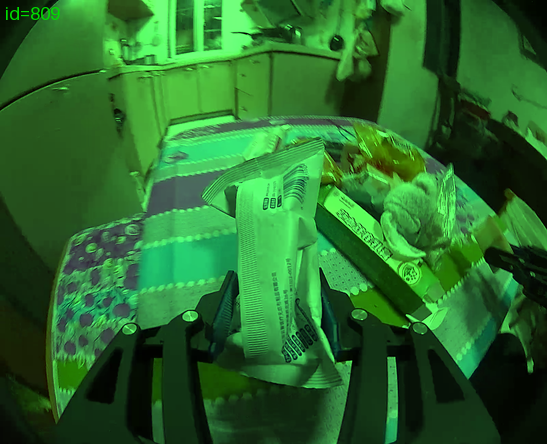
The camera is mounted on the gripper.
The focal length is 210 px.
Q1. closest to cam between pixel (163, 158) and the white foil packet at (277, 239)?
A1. The white foil packet at (277, 239).

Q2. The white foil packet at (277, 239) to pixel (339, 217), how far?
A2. Approx. 100 mm.

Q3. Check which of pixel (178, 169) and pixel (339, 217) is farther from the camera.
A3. Pixel (178, 169).

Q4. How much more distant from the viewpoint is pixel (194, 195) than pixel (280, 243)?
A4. Approx. 148 mm.

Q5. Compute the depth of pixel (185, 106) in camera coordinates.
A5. Approx. 2154 mm.

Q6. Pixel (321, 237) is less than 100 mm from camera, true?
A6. No.

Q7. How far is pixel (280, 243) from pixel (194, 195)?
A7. Approx. 185 mm.

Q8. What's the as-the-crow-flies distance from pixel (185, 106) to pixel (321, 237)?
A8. Approx. 2729 mm.

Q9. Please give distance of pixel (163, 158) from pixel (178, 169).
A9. Approx. 63 mm.

